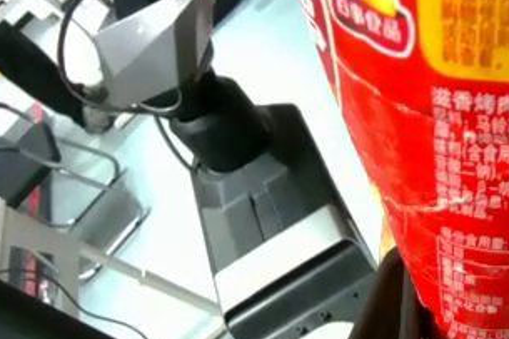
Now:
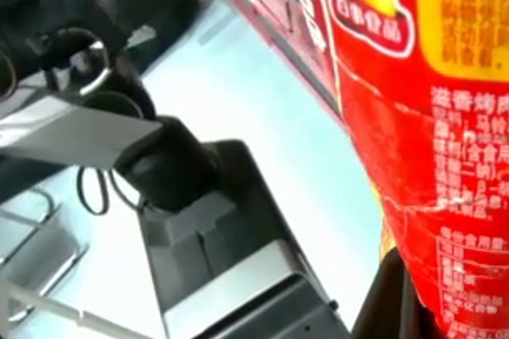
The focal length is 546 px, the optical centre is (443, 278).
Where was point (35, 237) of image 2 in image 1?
[103, 199]
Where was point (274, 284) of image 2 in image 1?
[324, 250]
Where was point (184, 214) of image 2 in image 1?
[236, 176]
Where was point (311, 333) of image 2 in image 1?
[359, 300]
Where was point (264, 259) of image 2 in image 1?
[314, 224]
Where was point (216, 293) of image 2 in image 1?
[266, 257]
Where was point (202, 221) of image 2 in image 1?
[254, 184]
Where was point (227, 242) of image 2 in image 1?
[279, 207]
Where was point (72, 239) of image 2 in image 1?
[136, 202]
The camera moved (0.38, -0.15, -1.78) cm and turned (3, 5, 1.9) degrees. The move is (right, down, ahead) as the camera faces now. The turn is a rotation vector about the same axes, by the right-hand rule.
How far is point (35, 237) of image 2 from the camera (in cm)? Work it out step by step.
Match in image 1: (103, 199)
Lens distortion: small
Corrected for the turn = (103, 199) rotated by (-3, -5, -1.9) degrees = (33, 237)
Disparity in x = 33 - 35 = -2 px, too small to triangulate
Estimated depth ~ 260.9 cm
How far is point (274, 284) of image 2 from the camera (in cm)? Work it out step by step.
Match in image 1: (324, 250)
Lens distortion: small
Corrected for the turn = (324, 250) rotated by (-3, -5, -1.9) degrees = (273, 283)
Disparity in x = 273 - 274 = -1 px, too small to triangulate
Estimated depth ~ 50.8 cm
